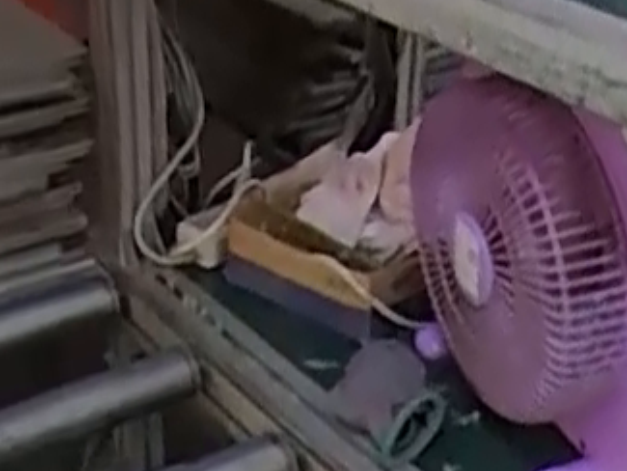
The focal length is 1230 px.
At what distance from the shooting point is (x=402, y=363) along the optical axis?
3.123 ft

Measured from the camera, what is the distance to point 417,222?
106.7 centimetres

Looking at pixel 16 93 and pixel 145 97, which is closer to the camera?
pixel 16 93

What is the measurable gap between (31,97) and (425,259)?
371 millimetres

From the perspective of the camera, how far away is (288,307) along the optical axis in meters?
1.139

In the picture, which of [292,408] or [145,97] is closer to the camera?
[292,408]

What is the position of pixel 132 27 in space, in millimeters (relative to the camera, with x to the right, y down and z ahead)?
(-206, -236, 1399)

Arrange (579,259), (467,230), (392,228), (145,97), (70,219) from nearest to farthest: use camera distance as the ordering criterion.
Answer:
(579,259) < (467,230) < (392,228) < (70,219) < (145,97)

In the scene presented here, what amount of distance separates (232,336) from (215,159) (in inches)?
13.07

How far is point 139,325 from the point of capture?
3.948ft

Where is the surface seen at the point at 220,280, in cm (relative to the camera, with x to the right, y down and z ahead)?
(-9.0, 4.4, 120.5)

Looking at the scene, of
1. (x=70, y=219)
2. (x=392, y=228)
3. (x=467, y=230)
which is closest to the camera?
(x=467, y=230)

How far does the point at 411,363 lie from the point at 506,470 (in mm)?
113

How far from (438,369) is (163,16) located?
1.845 feet

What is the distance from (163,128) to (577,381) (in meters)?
0.708

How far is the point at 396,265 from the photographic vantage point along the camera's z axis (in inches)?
43.99

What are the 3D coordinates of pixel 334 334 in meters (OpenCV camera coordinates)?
(0.019, 0.089, 1.101)

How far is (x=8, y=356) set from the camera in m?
1.178

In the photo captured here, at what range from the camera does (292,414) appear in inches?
41.25

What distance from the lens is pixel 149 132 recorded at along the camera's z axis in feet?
4.797

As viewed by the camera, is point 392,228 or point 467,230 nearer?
point 467,230

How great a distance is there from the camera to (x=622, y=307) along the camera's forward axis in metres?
0.842

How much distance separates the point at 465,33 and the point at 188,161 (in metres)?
0.528
